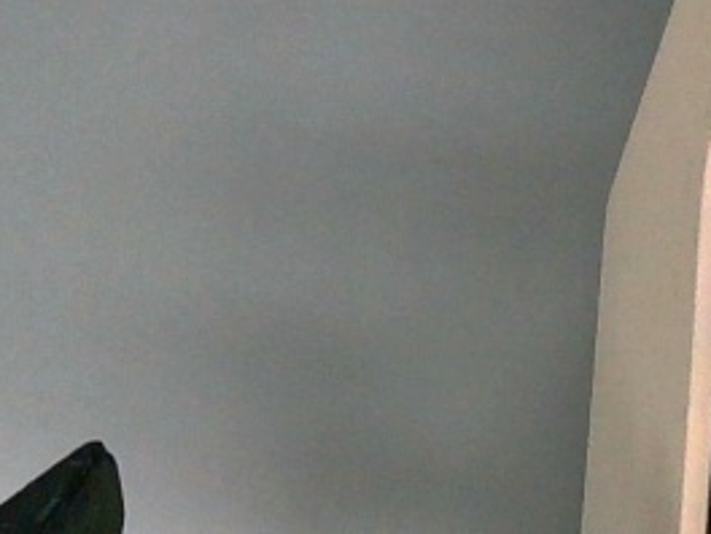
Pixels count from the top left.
Q: In this picture, how far from the camera is point (480, 427)?
A: 28.4 centimetres.
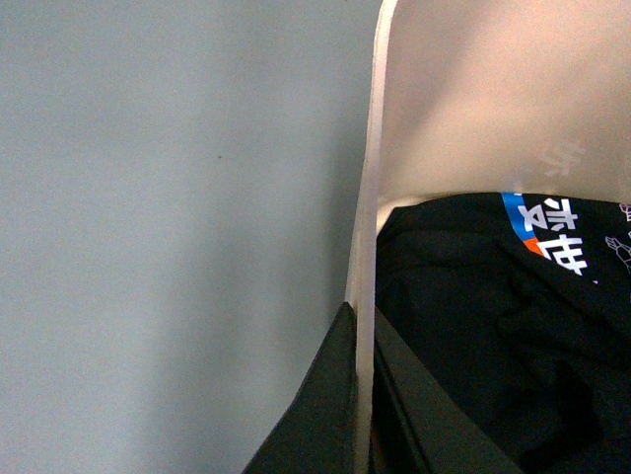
Q: In this picture, how far from the camera is point (594, 333)?
A: 25.8 centimetres.
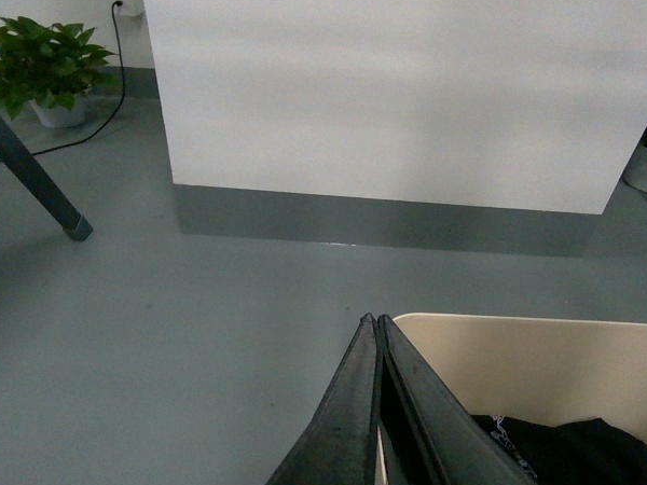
Q: In this picture, how far from the camera is point (58, 84)?
A: 131.9 centimetres.
